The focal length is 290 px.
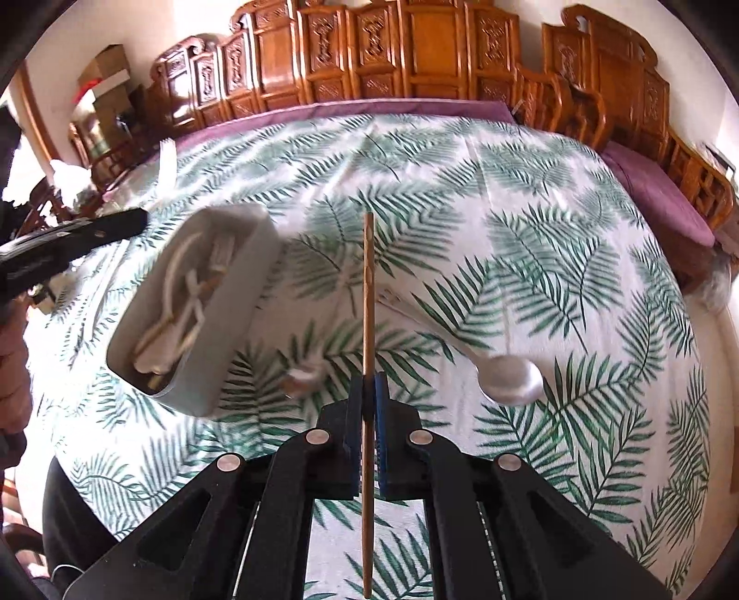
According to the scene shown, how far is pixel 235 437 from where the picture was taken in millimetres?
188

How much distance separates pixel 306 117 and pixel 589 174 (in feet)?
3.161

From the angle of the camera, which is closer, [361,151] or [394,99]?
[361,151]

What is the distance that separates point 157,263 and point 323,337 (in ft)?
0.661

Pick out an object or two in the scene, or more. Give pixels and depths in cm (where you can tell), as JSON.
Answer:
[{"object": "grey rectangular plastic tray", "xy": [208, 305]}, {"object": "thin bamboo chopstick", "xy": [368, 323]}, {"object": "leaf-printed cloth", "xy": [531, 259], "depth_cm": 25.1}]

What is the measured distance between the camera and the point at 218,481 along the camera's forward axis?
56mm

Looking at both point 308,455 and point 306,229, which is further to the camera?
point 306,229

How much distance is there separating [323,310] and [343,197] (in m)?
0.167

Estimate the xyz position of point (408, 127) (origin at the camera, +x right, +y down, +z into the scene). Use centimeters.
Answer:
(7.7, -34.8, 45.4)

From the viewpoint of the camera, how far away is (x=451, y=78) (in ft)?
2.685

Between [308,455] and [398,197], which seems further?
[398,197]

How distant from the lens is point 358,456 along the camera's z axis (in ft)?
0.242

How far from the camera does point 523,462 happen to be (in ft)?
0.209

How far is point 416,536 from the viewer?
0.457 ft

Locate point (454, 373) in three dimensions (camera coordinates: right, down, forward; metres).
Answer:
(0.064, 0.045, 0.200)

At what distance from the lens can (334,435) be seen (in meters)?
0.081

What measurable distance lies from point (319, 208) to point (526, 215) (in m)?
0.251

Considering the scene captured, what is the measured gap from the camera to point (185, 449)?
0.182m
